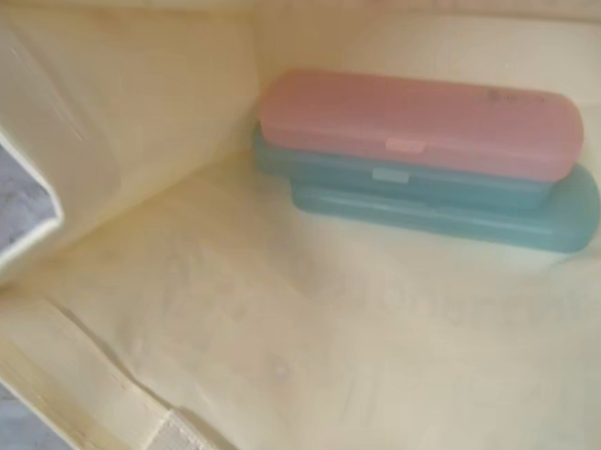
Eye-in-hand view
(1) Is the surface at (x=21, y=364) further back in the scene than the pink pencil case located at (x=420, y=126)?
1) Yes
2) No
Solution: 2
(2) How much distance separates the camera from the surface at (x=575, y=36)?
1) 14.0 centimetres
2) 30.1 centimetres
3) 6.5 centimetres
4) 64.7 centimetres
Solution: 2
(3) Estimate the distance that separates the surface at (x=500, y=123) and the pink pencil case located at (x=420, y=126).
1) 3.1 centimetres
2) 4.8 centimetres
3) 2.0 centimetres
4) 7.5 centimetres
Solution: 2
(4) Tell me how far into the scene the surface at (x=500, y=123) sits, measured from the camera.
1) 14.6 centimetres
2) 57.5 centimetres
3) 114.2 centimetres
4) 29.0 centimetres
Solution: 4
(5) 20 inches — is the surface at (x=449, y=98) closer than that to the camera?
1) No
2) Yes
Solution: 2
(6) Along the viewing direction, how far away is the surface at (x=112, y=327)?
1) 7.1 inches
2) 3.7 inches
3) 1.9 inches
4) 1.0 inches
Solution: 1
